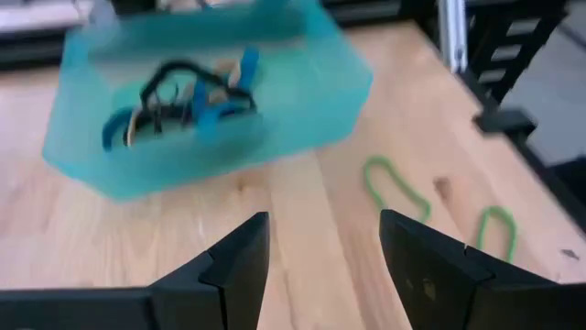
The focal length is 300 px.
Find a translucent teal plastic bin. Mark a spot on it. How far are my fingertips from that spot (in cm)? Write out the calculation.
Where the fingertips would meet: pixel (323, 220), depth ≈ 11.0 cm
Translucent teal plastic bin: pixel (314, 79), depth ≈ 34.4 cm
Forward = object depth - fingertip depth = 34.4 - 11.0 = 23.4 cm
Right of the fingertips ≈ 1.2 cm
Down from the fingertips ≈ -12.2 cm
Distance = sqrt(forward^2 + right^2 + down^2) = sqrt(23.4^2 + 1.2^2 + (-12.2)^2) = 26.4 cm
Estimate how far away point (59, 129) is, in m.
0.225
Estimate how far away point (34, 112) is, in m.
0.324
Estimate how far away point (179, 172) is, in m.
0.252
